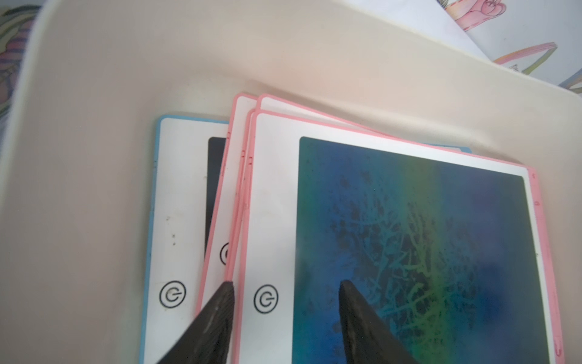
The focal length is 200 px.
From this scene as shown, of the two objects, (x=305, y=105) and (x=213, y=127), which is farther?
(x=305, y=105)

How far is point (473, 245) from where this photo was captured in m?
0.170

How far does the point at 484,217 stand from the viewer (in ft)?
0.583

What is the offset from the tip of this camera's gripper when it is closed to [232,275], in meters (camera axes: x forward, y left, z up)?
(0.011, 0.029, 0.003)

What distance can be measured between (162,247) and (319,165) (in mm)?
98

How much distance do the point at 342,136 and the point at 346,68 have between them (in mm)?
40

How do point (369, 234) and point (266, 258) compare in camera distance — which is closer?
point (266, 258)

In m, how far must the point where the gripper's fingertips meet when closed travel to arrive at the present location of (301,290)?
0.014

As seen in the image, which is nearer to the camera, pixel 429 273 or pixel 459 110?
pixel 429 273

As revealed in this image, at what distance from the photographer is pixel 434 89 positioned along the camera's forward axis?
0.520 ft

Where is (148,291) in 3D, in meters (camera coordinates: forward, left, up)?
(0.113, 0.077, -0.059)

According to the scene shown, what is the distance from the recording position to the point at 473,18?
0.285 meters

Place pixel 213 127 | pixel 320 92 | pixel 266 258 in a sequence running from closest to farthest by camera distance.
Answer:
1. pixel 266 258
2. pixel 213 127
3. pixel 320 92

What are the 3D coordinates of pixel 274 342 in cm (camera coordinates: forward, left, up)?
(10.1, 0.7, -7.6)

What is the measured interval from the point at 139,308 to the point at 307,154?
128 mm

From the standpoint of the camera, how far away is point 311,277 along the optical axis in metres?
0.110

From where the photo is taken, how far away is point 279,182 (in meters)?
0.111

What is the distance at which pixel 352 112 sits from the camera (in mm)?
171

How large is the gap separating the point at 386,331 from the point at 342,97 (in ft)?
0.446

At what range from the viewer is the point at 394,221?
0.463ft

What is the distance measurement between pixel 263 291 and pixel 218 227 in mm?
39

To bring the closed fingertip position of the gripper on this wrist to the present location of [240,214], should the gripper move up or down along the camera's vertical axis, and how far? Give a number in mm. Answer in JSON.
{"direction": "up", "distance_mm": 33}

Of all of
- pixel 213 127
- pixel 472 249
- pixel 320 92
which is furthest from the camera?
pixel 472 249

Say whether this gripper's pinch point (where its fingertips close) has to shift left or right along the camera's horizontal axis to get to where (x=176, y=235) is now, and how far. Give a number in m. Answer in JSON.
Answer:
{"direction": "left", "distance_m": 0.062}

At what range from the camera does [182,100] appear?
0.391 feet

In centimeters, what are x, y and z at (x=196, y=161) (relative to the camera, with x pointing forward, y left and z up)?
(11.8, 5.3, 0.9)
